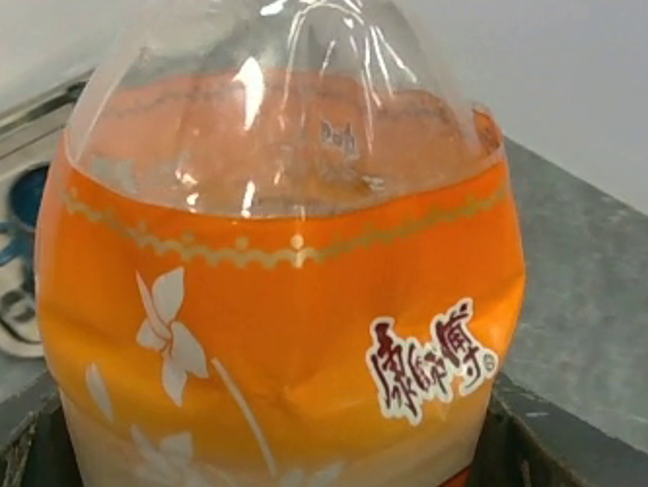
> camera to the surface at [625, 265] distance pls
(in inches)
It's 26.7 inches away.
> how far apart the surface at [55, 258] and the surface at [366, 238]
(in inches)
Around 1.5 inches.
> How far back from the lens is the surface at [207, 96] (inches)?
It's roughly 3.4 inches from the lens.
